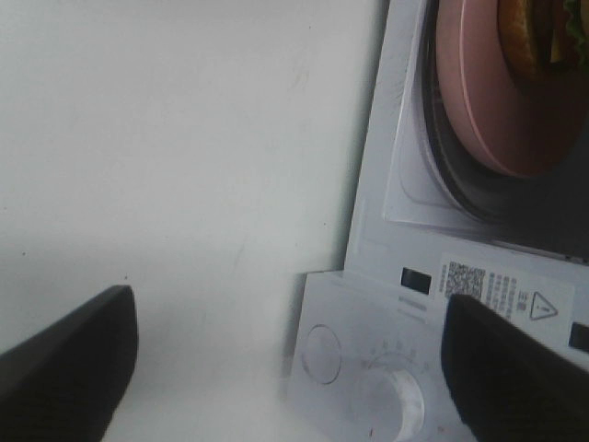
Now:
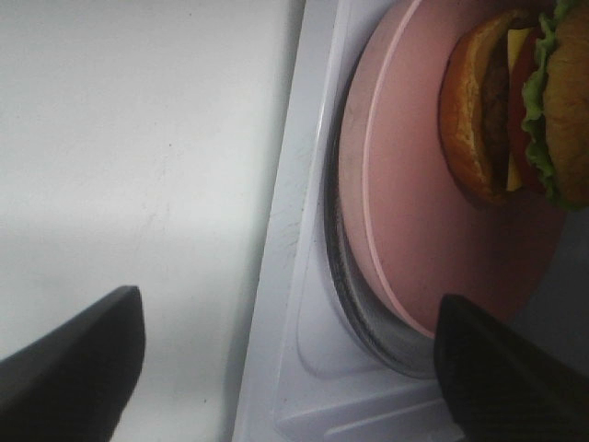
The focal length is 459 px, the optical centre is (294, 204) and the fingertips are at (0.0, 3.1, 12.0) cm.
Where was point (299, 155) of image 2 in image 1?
[401, 34]
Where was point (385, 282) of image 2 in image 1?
[471, 116]
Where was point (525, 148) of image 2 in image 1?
[566, 23]
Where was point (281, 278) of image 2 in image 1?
[388, 123]
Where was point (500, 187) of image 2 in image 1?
[543, 66]
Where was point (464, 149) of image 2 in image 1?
[518, 34]
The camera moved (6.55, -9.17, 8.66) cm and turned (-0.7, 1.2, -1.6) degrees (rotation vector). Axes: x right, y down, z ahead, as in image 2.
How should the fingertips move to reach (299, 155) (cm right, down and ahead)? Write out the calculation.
Match in image 1: (401, 34)
Lens distortion: small
Corrected for the turn = (401, 34) rotated by (0.7, -1.2, 1.6) degrees = (396, 31)
Parallax in y = 31 - 155 = -124 px
Pixels from centre = 31 - 204 = -173 px
Depth = (focal length * move down - pixels from centre * move ahead) / parallax = (459 * (-9.17) - (-173) * 8.66) / (-124) = (-4209.03 - (-1498.18)) / (-124) = -2710.85 / (-124) = 21.9 cm
Right of the camera = (x - centre x) * depth / focal length = (299 - 294) * 21.9 / 459 = 0.2 cm
Down from the camera = (y - centre y) * depth / focal length = (155 - 204) * 21.9 / 459 = -2.3 cm
Offset = (right, down, depth) - fingertips = (0.2, -2.3, 21.9) - (0.0, 3.1, 12.0) = (0.2, -5.4, 9.9) cm
Between the fingers? no
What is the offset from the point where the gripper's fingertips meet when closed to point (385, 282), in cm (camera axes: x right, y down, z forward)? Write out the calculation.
Match in image 1: (471, 116)
Lens distortion: small
Corrected for the turn = (471, 116) rotated by (0.7, -1.2, 1.6) degrees = (463, 116)
Parallax in y = 116 - 282 = -166 px
Pixels from centre = 116 - 204 = -88 px
Depth = (focal length * move down - pixels from centre * move ahead) / parallax = (459 * (-9.17) - (-88) * 8.66) / (-166) = (-4209.03 - (-762.08)) / (-166) = -3446.95 / (-166) = 20.8 cm
Right of the camera = (x - centre x) * depth / focal length = (385 - 294) * 20.8 / 459 = 4.1 cm
Down from the camera = (y - centre y) * depth / focal length = (282 - 204) * 20.8 / 459 = 3.5 cm
Offset = (right, down, depth) - fingertips = (4.1, 3.5, 20.8) - (0.0, 3.1, 12.0) = (4.1, 0.4, 8.8) cm
Between the fingers? no
